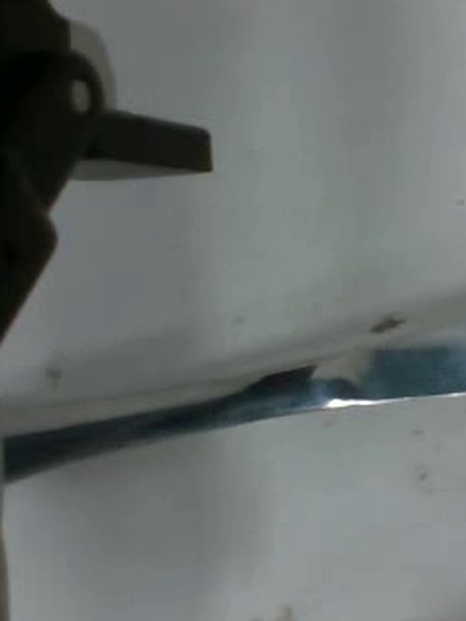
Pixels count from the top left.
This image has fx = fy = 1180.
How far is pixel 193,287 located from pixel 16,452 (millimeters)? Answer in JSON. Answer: {"answer_mm": 52}
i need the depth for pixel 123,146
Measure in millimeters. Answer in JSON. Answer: {"answer_mm": 151}
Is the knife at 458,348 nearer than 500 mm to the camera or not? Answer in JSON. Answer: {"answer": true}
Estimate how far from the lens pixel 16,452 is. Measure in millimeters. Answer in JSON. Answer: {"answer_mm": 263}
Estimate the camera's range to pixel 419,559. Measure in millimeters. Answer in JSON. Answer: {"answer_mm": 253}
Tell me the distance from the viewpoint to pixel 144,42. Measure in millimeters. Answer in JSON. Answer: {"answer_mm": 272}
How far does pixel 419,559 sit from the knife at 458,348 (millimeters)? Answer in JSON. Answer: {"answer_mm": 45}
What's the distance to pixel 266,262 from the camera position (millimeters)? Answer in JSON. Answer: {"answer_mm": 263}
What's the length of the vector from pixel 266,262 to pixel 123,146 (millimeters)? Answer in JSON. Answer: {"answer_mm": 114}
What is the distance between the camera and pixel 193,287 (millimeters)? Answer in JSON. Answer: {"answer_mm": 264}
